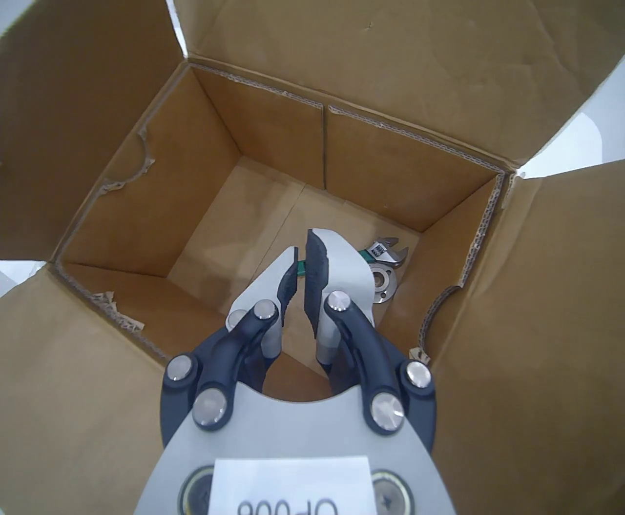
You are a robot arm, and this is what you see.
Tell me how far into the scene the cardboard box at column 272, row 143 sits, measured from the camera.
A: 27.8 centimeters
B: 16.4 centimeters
A
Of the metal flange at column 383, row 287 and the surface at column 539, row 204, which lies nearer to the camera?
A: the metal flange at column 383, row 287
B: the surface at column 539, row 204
B
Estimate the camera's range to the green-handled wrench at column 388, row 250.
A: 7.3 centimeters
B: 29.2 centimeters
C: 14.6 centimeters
B
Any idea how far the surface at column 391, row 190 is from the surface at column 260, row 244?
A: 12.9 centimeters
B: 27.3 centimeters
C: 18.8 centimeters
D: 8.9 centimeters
C
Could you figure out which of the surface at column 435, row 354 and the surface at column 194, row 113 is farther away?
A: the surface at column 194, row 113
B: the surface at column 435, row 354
A
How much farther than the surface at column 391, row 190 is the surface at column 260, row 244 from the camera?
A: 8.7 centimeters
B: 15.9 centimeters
A
